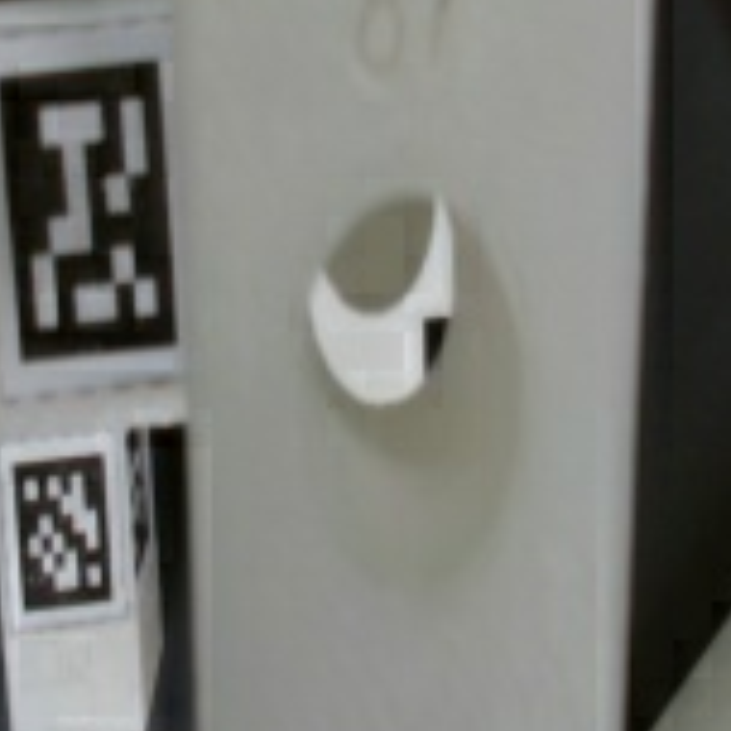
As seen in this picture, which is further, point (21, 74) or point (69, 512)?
point (69, 512)

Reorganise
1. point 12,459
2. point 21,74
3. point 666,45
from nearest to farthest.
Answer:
point 21,74 → point 12,459 → point 666,45

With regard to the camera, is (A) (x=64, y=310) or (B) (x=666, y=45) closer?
(A) (x=64, y=310)

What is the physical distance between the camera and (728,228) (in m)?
0.198

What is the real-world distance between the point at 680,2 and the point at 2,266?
16.2 cm

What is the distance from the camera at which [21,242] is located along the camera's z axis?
0.306 feet

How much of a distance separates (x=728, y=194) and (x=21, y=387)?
0.561 feet

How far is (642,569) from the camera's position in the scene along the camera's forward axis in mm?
207

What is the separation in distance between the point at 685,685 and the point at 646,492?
0.033 meters

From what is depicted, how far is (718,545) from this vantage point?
0.207 m

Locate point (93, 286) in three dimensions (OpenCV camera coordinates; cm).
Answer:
(-3.4, -0.6, 9.4)

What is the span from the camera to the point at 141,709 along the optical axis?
0.177 metres

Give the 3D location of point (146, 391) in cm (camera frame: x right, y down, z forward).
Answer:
(-2.8, 0.2, 9.6)

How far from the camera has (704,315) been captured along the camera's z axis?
0.656ft

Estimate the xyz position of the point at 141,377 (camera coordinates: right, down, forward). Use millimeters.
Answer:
(-29, 1, 96)

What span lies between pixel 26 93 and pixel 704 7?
16.3 centimetres

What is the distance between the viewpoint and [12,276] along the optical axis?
0.307 ft

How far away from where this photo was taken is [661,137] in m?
0.195

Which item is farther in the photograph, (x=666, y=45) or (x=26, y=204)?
(x=666, y=45)

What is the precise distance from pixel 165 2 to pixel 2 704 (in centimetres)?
15.8

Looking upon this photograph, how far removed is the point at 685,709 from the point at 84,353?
17.2 cm

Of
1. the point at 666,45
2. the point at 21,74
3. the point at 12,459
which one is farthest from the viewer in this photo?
the point at 666,45

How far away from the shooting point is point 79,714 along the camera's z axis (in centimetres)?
17.5
